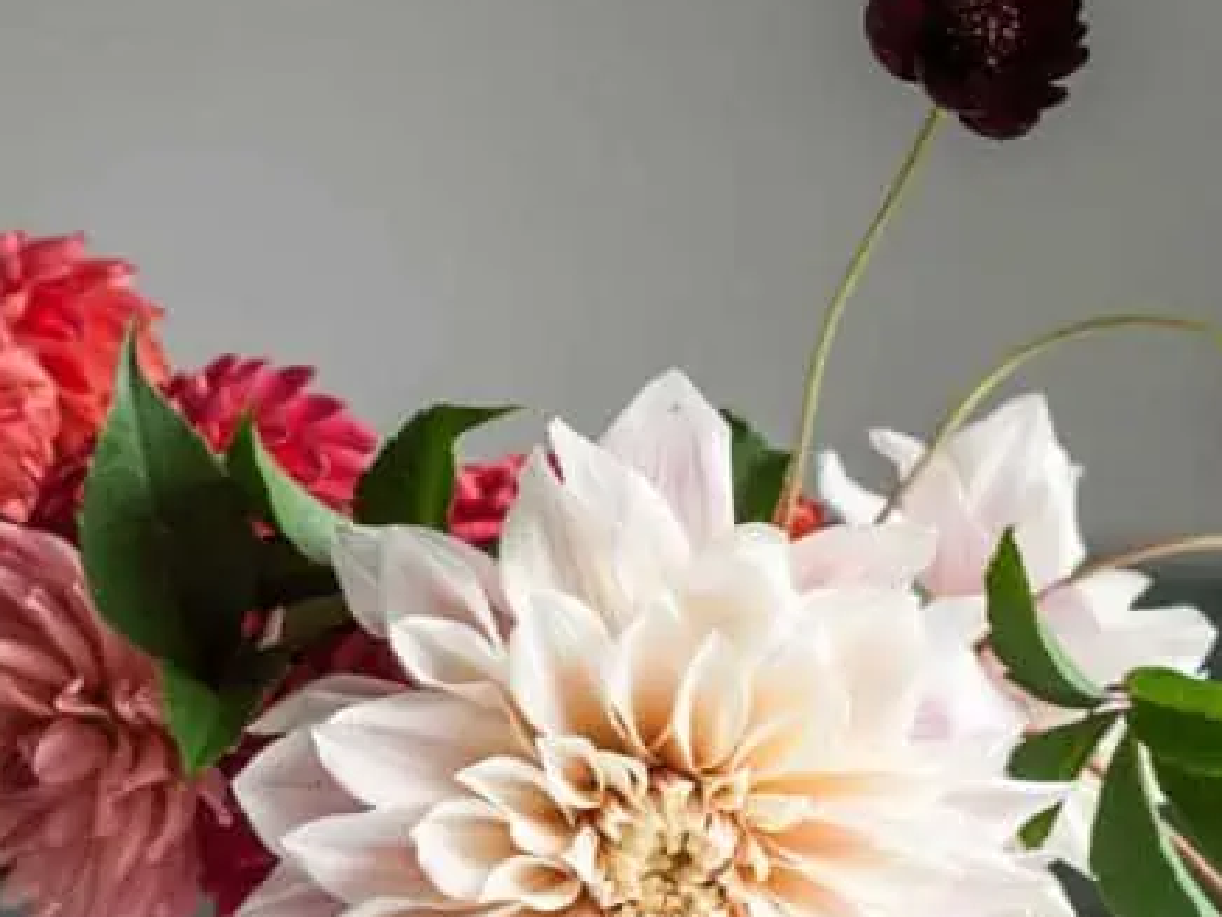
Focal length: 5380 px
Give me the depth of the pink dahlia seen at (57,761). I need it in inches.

45.1 inches.

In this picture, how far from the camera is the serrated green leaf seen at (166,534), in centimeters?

111.7 centimeters.

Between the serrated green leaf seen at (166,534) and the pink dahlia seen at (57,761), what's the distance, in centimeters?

6.1 centimeters.

